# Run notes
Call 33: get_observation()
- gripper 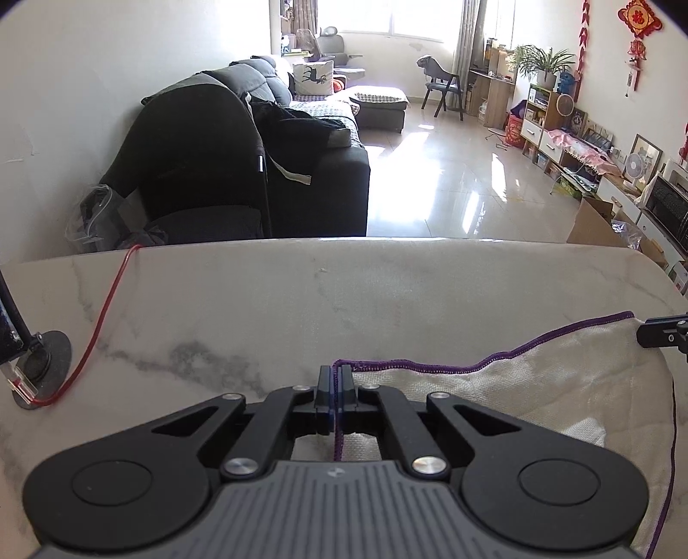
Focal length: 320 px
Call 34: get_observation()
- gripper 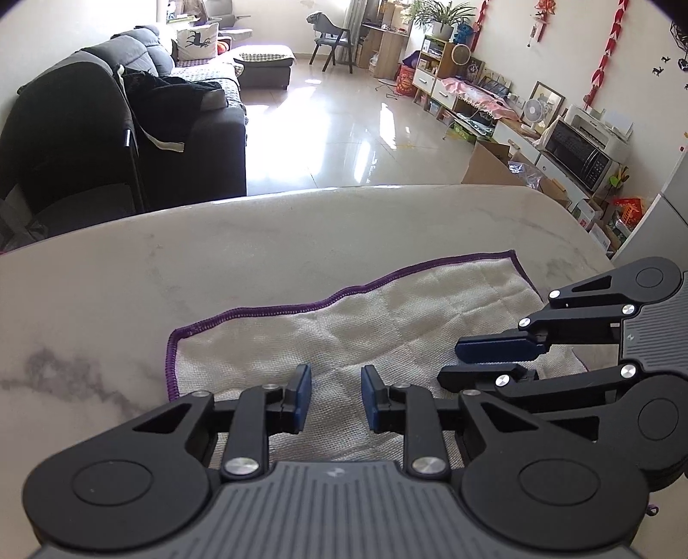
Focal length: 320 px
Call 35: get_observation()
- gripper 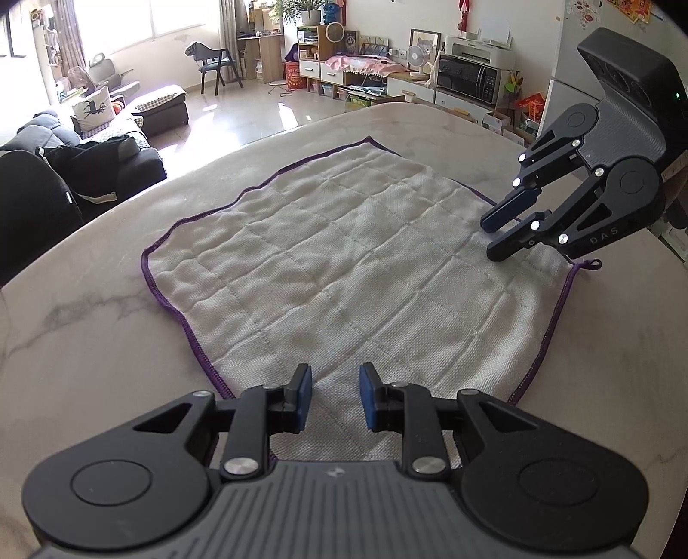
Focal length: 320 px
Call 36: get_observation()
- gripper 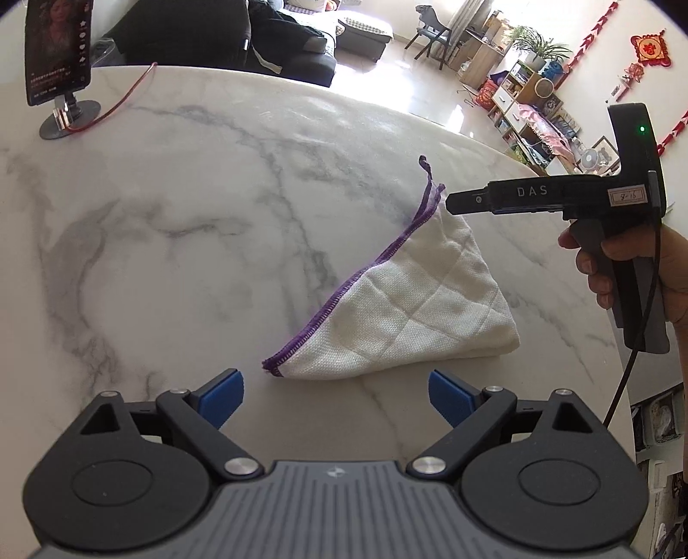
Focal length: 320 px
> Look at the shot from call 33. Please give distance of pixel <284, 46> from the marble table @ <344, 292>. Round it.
about 3.9 metres
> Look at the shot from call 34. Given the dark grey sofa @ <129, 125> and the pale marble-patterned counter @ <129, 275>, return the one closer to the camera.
the pale marble-patterned counter
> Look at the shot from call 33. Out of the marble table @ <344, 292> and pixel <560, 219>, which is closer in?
the marble table @ <344, 292>
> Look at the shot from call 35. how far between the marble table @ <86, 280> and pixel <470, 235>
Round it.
about 0.3 metres
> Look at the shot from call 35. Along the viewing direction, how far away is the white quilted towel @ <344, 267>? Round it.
about 0.2 metres
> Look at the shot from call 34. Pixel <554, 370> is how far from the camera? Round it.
about 0.2 metres
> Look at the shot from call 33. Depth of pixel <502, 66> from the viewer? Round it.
about 3.0 metres
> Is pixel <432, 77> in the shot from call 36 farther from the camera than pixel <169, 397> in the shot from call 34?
yep
